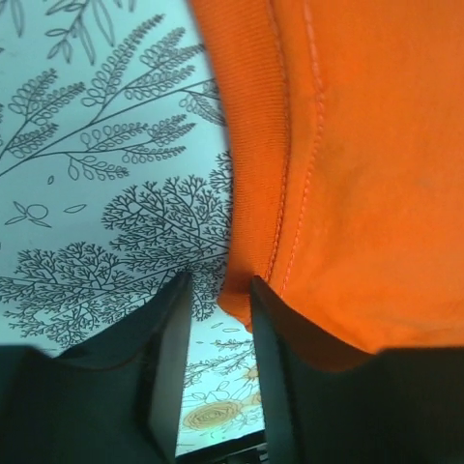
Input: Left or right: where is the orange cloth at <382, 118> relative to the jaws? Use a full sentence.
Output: Compared with the jaws, the orange cloth at <382, 118> is off to the right.
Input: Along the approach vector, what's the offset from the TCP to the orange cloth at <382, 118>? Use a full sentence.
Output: The approach depth from the fingertips to the orange cloth at <382, 118> is about 0.9 inches.
